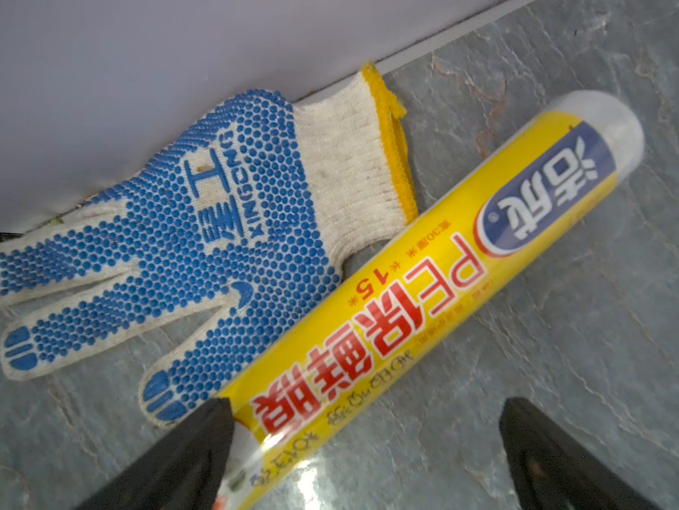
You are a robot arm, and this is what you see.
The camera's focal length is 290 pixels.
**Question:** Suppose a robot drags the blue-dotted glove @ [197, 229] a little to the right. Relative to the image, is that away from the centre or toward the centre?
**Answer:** toward the centre

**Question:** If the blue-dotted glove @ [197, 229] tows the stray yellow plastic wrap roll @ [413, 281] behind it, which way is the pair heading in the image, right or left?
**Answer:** left

